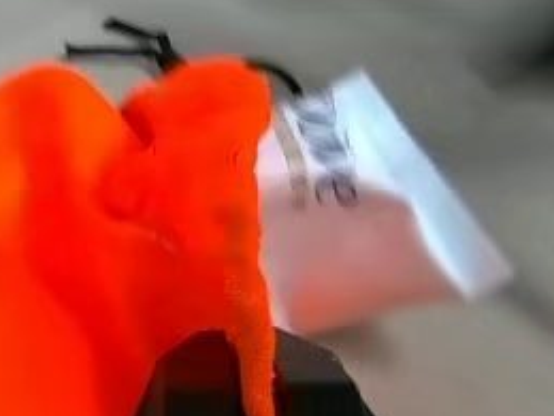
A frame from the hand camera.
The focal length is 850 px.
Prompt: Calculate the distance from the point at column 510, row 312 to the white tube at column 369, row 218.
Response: 43mm.

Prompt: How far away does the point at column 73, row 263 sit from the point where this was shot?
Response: 128mm.

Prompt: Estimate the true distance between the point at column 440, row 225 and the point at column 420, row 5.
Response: 118mm.

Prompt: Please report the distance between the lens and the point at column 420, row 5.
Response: 235mm.

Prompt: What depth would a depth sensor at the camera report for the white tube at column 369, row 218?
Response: 131mm.

